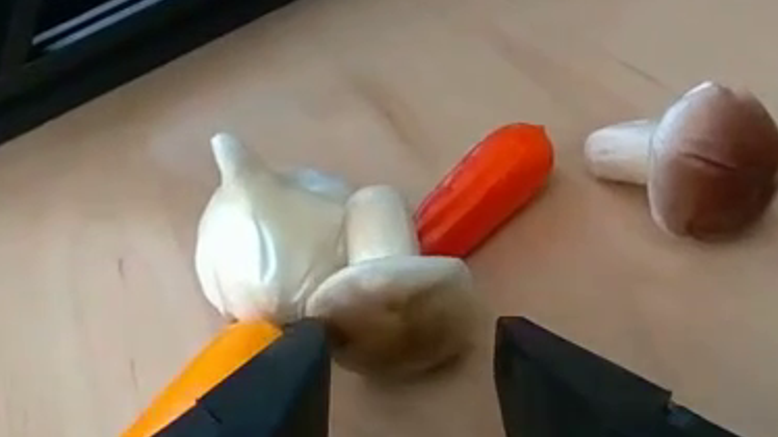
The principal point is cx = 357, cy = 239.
position of the small brown-capped toy mushroom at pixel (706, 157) wrt camera, x right, y down, z forward, units cm?
(5.8, -1.4, 11.2)
in camera coordinates (x right, y down, z forward), what is the position of the white garlic bulb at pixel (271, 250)? use cm.
(-1.6, 0.2, 12.4)
